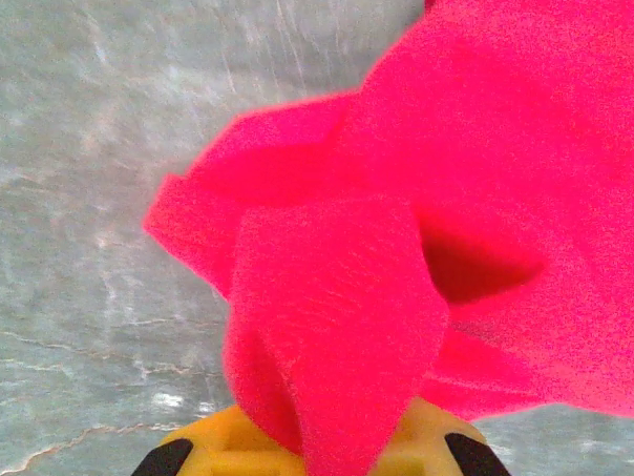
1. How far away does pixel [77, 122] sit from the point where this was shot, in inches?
6.5 inches.
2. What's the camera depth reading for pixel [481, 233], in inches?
6.0 inches.
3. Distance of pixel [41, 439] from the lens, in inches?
7.0 inches.
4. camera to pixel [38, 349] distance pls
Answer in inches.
6.9 inches.
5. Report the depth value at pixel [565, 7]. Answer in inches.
6.5 inches.
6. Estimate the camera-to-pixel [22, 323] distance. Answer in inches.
6.8 inches.
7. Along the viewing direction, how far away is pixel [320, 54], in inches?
6.6 inches.
